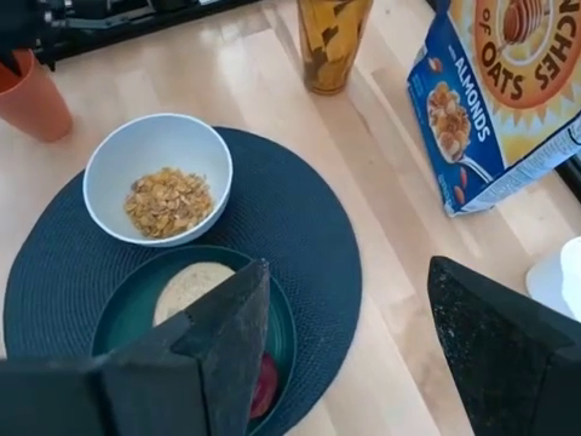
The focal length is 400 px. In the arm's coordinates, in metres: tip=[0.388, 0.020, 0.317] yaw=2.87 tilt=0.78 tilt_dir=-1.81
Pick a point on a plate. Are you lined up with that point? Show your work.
Plate: at (128, 310)
Where the gripper would land, going straight down: (326, 365)
Offset right in the picture ≈ -0.204 m
Offset up in the picture ≈ 0.050 m
Picture right, in the arm's axes = (cos(yaw), sin(yaw)) = (cos(2.87), sin(2.87)) = (-0.963, 0.268)
Picture up, in the arm's axes = (-sin(yaw), cos(yaw)) = (-0.268, -0.963)
Move = offset right × picture right + offset up × picture up = -0.204 × (-0.963, 0.268) + 0.050 × (-0.268, -0.963) = (0.183, -0.103) m
Target = tip + move = (0.388, 0.020) + (0.183, -0.103) = (0.571, -0.083) m
Length of the move = √(0.183² + (-0.103)²) = 0.210 m
Lined up (within 0.02 m)? 0.210 ≥ 0.02, so no
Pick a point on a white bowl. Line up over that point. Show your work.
White bowl: at (164, 139)
Where the gripper would land, going straight down: (326, 365)
Offset right in the picture ≈ -0.182 m
Offset up in the picture ≈ 0.237 m
Picture right, in the arm's axes = (cos(yaw), sin(yaw)) = (cos(2.87), sin(2.87)) = (-0.963, 0.268)
Picture up, in the arm's axes = (-sin(yaw), cos(yaw)) = (-0.268, -0.963)
Move = offset right × picture right + offset up × picture up = -0.182 × (-0.963, 0.268) + 0.237 × (-0.268, -0.963) = (0.112, -0.277) m
Target = tip + move = (0.388, 0.020) + (0.112, -0.277) = (0.500, -0.257) m
Length of the move = √(0.112² + (-0.277)²) = 0.299 m
Lined up before moving (within 0.02 m)? 0.299 ≥ 0.02, so no
